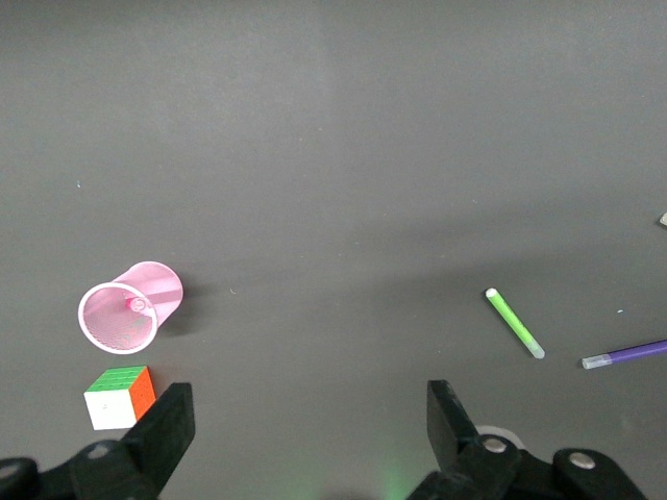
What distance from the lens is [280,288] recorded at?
55.8cm

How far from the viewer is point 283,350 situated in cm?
58.4

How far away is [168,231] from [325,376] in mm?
302

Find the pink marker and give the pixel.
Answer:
(137, 303)

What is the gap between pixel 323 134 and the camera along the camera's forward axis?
502 mm

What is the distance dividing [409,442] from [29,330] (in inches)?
23.06

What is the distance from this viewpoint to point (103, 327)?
1.615ft

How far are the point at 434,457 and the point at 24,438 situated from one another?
641mm

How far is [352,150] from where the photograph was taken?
19.97 inches

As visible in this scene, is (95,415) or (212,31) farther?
(95,415)

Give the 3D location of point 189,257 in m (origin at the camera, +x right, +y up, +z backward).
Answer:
(-0.200, -0.004, -0.546)

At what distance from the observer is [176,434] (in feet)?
0.444

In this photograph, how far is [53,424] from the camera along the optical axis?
61.8cm

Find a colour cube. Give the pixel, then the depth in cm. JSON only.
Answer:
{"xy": [119, 397], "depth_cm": 54.1}

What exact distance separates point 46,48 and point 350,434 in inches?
25.84

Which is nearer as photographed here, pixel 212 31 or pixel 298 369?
pixel 212 31

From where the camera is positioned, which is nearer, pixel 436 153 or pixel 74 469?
pixel 74 469

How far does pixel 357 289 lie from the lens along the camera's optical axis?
1.831 ft

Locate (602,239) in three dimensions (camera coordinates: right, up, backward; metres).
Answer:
(0.357, 0.021, -0.538)
